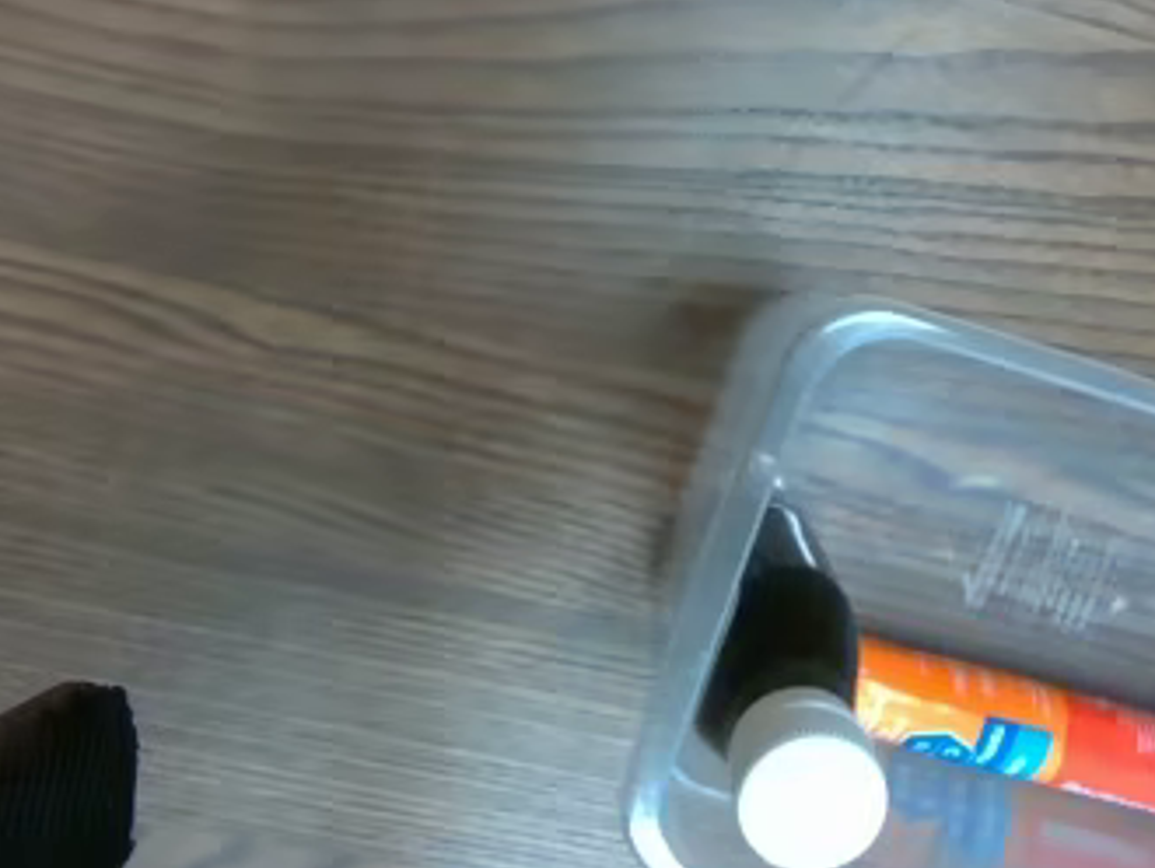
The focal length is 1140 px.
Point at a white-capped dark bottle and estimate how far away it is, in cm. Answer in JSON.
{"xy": [799, 764], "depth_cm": 21.9}
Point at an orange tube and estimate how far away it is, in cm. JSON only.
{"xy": [1037, 733], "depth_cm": 31.7}
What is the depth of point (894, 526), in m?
0.334
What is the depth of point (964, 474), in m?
0.333
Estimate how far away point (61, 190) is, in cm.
29.6
